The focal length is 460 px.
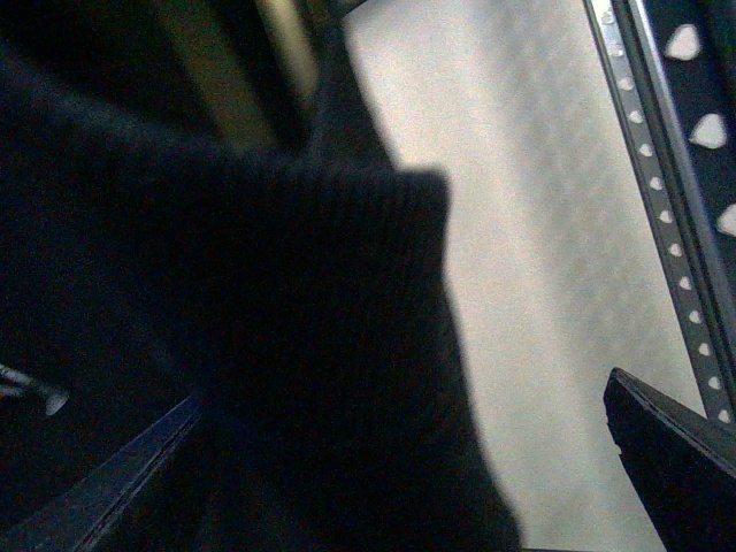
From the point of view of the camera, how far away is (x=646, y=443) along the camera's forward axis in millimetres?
86

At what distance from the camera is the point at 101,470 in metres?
0.070

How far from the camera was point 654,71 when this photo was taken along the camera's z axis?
25.6 centimetres

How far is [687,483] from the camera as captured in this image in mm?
78

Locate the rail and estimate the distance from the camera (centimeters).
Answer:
(677, 173), 26.5 centimeters

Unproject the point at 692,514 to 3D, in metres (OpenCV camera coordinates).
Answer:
(0.055, 0.039, 0.077)

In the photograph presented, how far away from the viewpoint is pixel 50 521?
0.062 metres

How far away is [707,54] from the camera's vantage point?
24.1 cm

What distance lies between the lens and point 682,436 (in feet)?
0.255

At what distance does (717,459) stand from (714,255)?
244 millimetres

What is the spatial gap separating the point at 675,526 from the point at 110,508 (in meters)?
0.093

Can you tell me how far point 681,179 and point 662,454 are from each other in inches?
9.48

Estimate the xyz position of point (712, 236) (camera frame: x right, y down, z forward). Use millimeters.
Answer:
(198, -26, 261)

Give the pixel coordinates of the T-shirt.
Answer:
[253,322]

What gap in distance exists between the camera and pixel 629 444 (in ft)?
0.301
